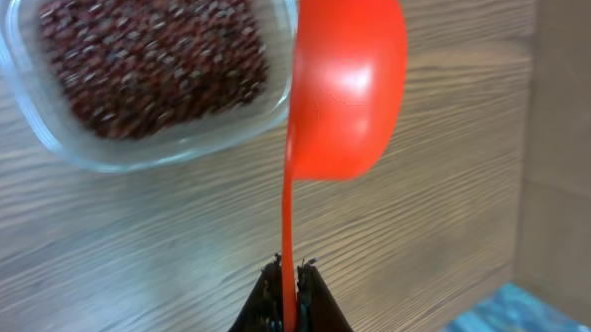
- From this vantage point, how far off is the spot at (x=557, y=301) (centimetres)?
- 53.6cm
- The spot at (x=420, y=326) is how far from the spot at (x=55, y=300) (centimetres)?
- 46.5cm
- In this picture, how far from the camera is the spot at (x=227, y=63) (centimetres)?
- 24.1cm
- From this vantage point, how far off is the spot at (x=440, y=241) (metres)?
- 0.458m
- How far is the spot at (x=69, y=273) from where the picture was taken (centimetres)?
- 25.5cm
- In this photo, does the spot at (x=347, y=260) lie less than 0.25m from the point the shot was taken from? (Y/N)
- N
